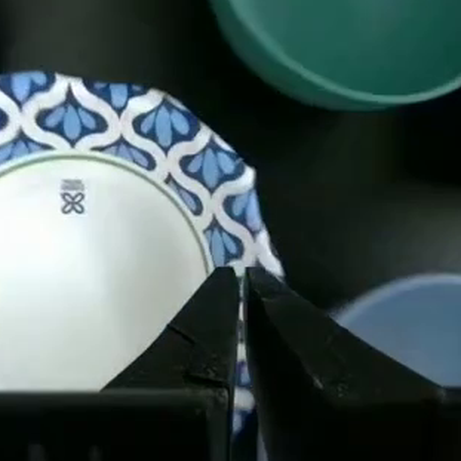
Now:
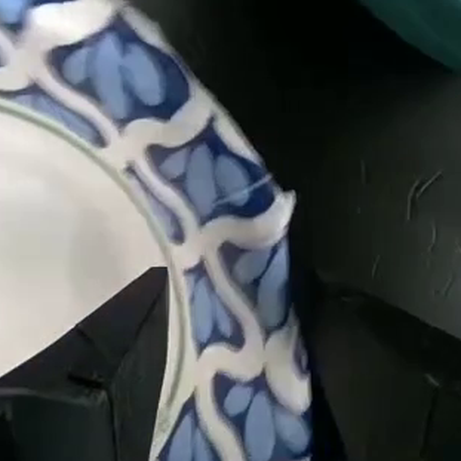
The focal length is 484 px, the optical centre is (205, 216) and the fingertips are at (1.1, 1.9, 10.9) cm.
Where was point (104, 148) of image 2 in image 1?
[154, 170]
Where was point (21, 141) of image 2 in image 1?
[104, 176]
